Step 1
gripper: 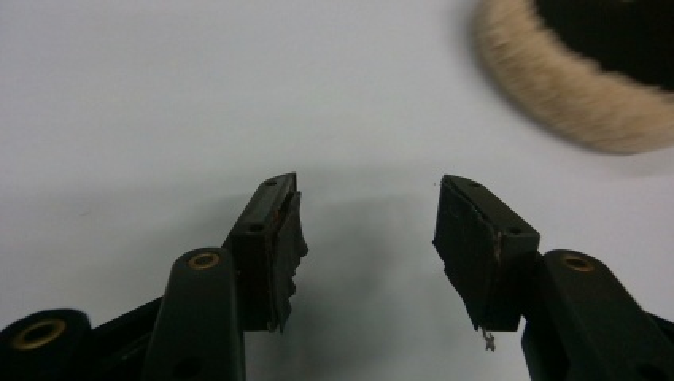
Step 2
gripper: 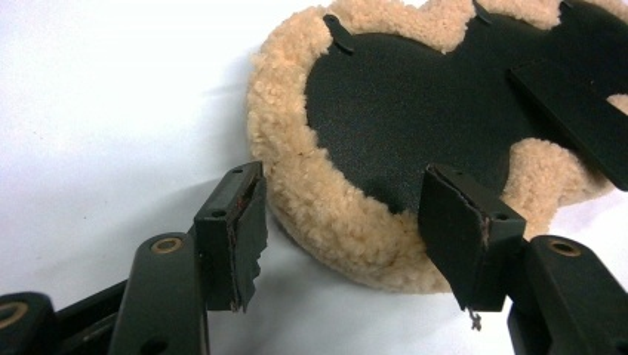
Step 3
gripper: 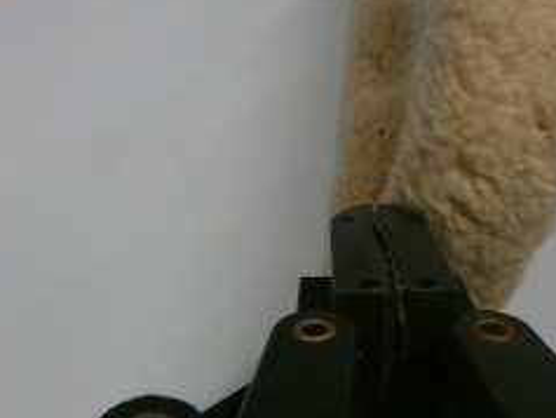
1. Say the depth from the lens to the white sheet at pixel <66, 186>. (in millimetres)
The camera is 238 mm from the white sheet at pixel <66, 186>.
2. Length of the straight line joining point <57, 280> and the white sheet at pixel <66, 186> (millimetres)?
About 53 mm, straight-line.
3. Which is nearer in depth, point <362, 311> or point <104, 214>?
Point <362, 311> sits closer.
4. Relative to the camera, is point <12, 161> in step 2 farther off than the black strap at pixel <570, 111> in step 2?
no
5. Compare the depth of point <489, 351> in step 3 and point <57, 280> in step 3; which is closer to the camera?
Point <489, 351> in step 3 is closer to the camera.
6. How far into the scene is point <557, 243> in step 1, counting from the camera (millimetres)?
147 mm or so.
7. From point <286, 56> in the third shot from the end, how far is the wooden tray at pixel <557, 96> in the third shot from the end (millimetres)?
Close to 132 mm.
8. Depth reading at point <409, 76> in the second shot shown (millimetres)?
Roughly 129 mm from the viewpoint.
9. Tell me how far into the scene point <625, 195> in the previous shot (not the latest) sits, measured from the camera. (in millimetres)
Close to 181 mm.
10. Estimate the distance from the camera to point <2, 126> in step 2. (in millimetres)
The camera is 110 mm from point <2, 126> in step 2.
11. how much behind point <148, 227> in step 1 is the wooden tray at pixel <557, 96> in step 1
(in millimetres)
Approximately 53 mm.
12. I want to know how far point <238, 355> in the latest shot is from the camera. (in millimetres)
Estimated at 173 mm.
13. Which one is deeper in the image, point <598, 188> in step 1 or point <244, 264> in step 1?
Point <598, 188> in step 1 sits farther back.
